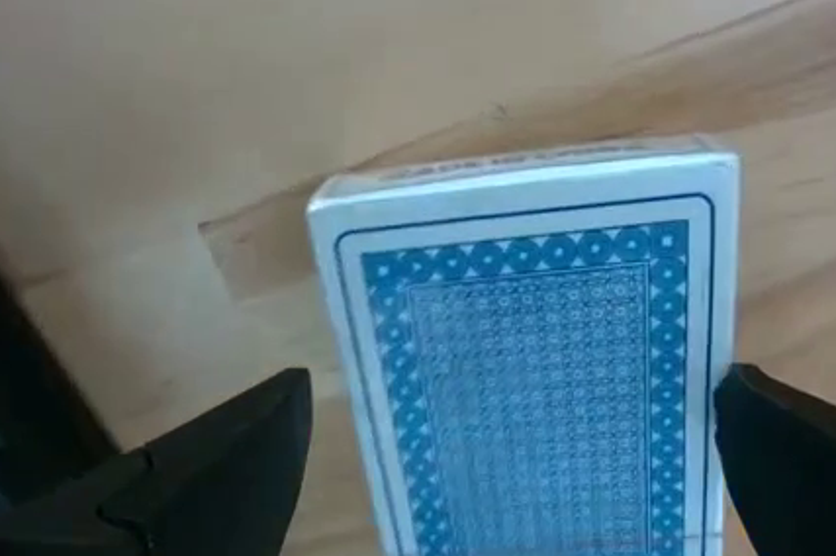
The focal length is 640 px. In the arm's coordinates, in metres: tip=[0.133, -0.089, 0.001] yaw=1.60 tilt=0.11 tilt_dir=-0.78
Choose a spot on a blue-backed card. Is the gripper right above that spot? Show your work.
Blue-backed card: at (531, 382)
Going straight down, the gripper lands at: (512, 390)
Gap right in the image ≈ 0.003 m
Gap up in the image ≈ 0.002 m
Image right, in the arm's axes = (cos(yaw), sin(yaw)) = (cos(1.60), sin(1.60)) = (-0.029, 1.000)
Image up, in the arm's axes = (-sin(yaw), cos(yaw)) = (-1.000, -0.029)
Move = gap right · image right + gap up · image up = 0.003 · (-0.029, 1.000) + 0.002 · (-1.000, -0.029) = (-0.002, 0.003) m
Target = tip + move = (0.133, -0.089) + (-0.002, 0.003) = (0.131, -0.086) m
Distance to move = √((-0.002)² + 0.003²) = 0.004 m
Lined up (within 0.02 m)? 0.004 < 0.02, so yes
